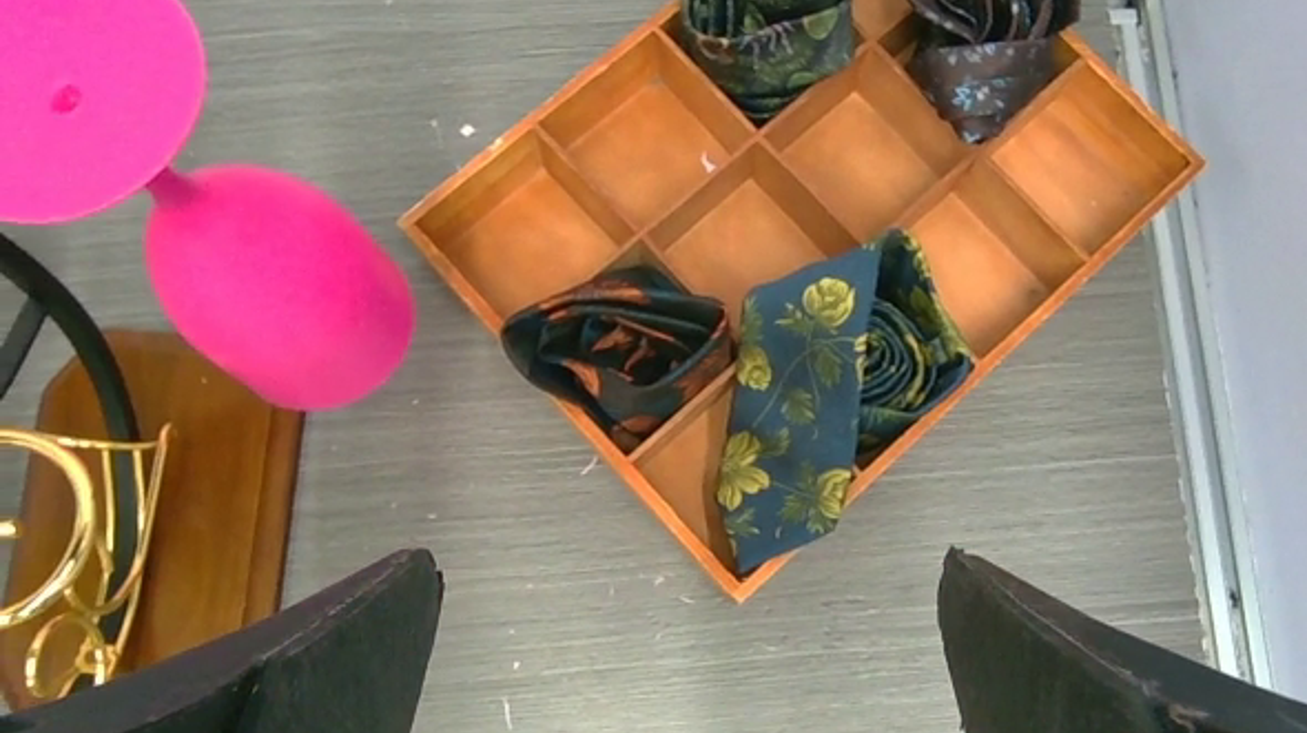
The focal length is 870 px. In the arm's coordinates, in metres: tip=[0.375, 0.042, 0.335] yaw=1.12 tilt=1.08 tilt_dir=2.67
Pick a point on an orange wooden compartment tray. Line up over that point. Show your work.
Orange wooden compartment tray: pixel (636, 167)
Where the gripper would land: (671, 624)
Offset right in the image ≈ -0.021 m
Offset up in the image ≈ 0.257 m
Image right, in the arm's axes = (cos(yaw), sin(yaw)) = (cos(1.12), sin(1.12)) = (0.436, 0.900)
Image up, in the arm's axes = (-sin(yaw), cos(yaw)) = (-0.900, 0.436)
Move = offset right * image right + offset up * image up = -0.021 * (0.436, 0.900) + 0.257 * (-0.900, 0.436) = (-0.240, 0.093) m
Goal = tip + move = (0.375, 0.042) + (-0.240, 0.093) = (0.135, 0.135) m
Distance to move = sqrt((-0.240)^2 + 0.093^2) = 0.257 m
Already lined up (within 0.02 m)? 0.257 >= 0.02, so no
